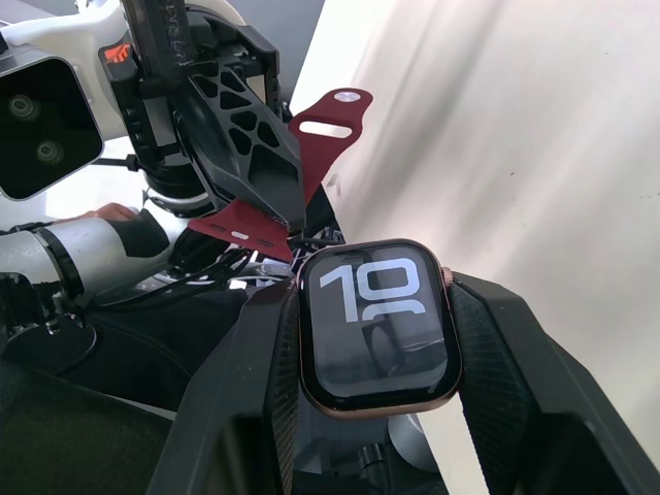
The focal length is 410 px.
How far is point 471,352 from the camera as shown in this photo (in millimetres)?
81

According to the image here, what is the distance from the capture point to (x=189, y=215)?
263mm

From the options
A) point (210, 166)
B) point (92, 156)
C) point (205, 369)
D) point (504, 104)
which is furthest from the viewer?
point (504, 104)

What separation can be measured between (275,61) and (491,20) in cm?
13.8

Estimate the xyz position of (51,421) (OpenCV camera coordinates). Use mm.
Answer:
(-139, 88, 199)

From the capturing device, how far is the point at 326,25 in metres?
0.563

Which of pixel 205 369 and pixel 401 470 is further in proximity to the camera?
pixel 401 470

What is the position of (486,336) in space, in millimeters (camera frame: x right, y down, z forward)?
(29, 17, 75)

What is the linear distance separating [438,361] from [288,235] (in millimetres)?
51

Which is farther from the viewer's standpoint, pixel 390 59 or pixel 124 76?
pixel 390 59

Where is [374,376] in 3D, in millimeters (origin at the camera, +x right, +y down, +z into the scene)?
(9, 26, 80)

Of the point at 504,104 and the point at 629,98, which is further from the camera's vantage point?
the point at 504,104

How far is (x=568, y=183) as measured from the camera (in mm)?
152

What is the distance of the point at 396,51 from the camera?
1.069 ft

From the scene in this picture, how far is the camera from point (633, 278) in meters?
0.124

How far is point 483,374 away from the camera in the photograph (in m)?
0.076

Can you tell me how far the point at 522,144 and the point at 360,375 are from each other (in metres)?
0.144

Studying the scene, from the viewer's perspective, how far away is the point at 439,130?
9.50 inches

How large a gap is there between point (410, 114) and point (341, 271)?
0.213 metres

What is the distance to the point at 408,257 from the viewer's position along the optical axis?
0.317 ft

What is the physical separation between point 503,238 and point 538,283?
28 mm

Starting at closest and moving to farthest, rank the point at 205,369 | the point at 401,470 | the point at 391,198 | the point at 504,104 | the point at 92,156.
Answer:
the point at 205,369 → the point at 92,156 → the point at 504,104 → the point at 391,198 → the point at 401,470

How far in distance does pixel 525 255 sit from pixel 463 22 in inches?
6.39
